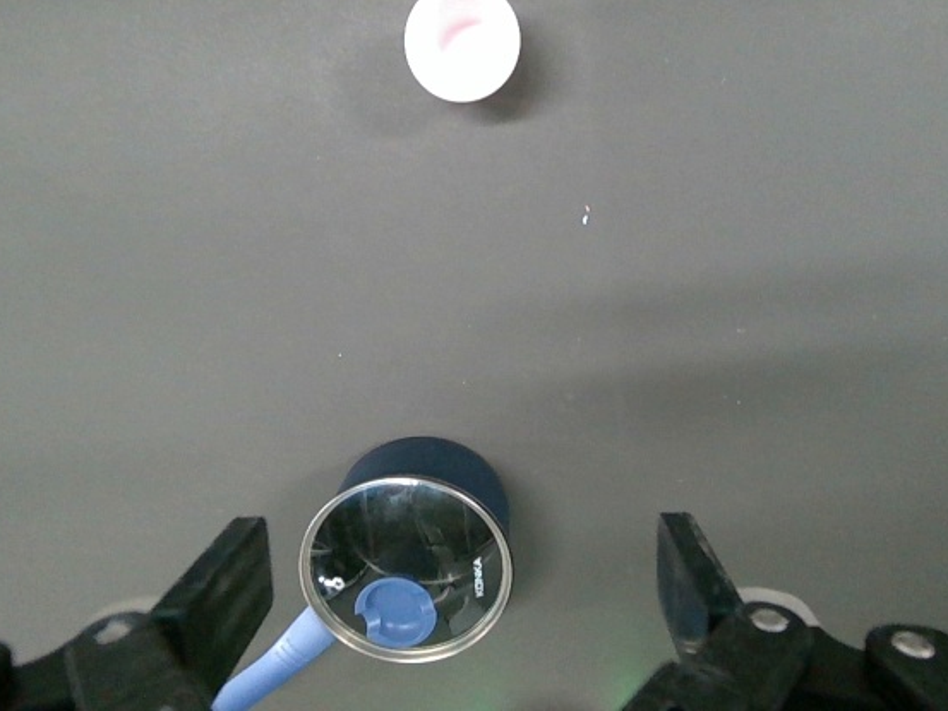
How far should you strafe to line up with the dark blue saucepan seen at x=417, y=550? Roughly is fine. Spell it out. Answer: Seven centimetres to the left.
Camera view: the pink cup seen at x=462, y=41 left or right of the gripper? Answer: Left.
please estimate depth for the pink cup seen at x=462, y=41
Roughly is fine. Spell it out. Answer: Forty-six centimetres.
Estimate the vertical offset, in the gripper frame, from the end-effector axis to the pink cup seen at x=462, y=41. Roughly is fine. Spell it out. Answer: Twenty-two centimetres up.
